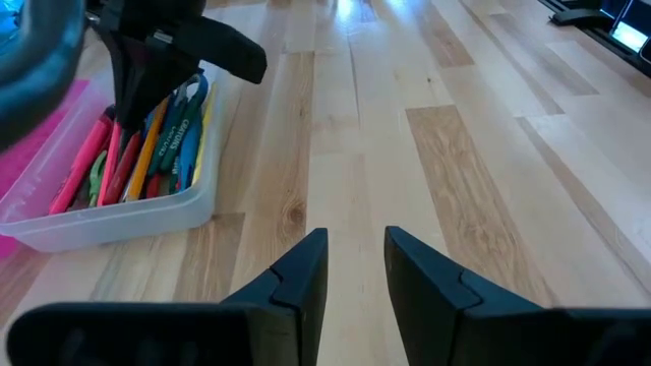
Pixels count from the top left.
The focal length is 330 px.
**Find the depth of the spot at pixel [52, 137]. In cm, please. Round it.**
26

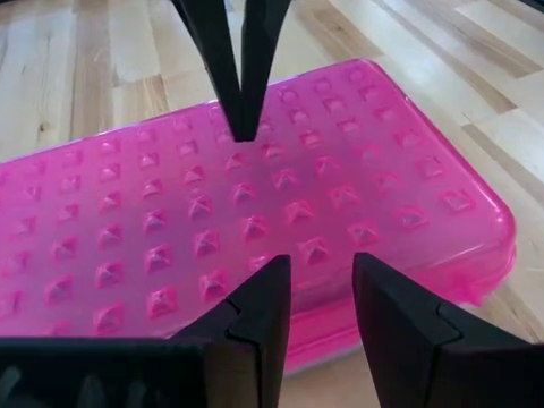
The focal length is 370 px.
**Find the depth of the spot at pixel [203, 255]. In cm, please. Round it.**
13

